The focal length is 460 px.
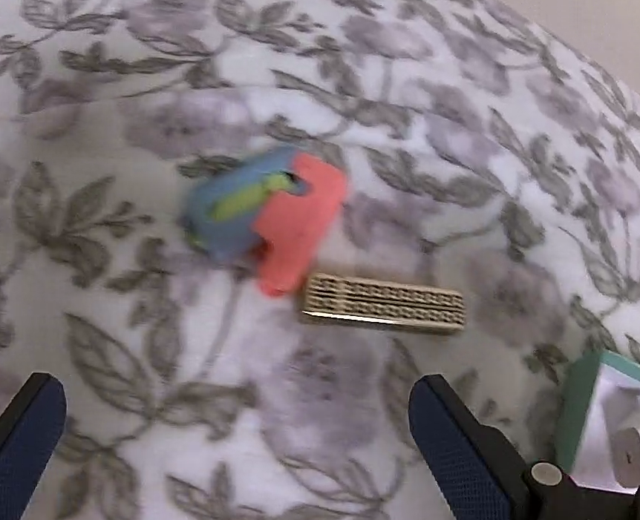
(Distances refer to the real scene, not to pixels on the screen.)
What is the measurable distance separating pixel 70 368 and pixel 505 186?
0.870 ft

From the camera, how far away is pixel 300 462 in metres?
0.190

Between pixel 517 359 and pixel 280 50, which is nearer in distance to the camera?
pixel 517 359

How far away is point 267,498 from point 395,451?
0.063 m

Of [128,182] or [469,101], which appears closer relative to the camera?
[128,182]

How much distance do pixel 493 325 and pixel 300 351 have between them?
108mm

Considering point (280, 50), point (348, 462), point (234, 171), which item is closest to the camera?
point (348, 462)

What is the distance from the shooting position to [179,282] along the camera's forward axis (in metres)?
0.206

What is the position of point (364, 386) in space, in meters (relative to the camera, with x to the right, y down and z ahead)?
(0.022, 0.059, 0.209)

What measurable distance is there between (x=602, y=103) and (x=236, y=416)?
1.298ft

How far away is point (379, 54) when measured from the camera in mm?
290

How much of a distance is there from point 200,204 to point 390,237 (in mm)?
100

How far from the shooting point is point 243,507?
176mm

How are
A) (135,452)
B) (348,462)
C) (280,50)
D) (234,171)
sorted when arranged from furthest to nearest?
1. (280,50)
2. (234,171)
3. (348,462)
4. (135,452)

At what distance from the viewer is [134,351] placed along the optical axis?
0.190 metres

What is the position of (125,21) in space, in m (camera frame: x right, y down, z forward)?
(-0.127, -0.166, 0.261)

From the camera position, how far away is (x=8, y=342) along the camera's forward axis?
0.573 ft

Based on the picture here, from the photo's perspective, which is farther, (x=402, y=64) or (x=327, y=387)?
(x=402, y=64)

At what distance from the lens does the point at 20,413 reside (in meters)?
0.079

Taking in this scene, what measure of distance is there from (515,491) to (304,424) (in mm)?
135

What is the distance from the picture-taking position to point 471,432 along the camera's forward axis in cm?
9.1

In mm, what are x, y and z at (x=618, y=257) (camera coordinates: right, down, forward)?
(216, -1, 277)

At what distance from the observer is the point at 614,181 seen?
0.305 meters
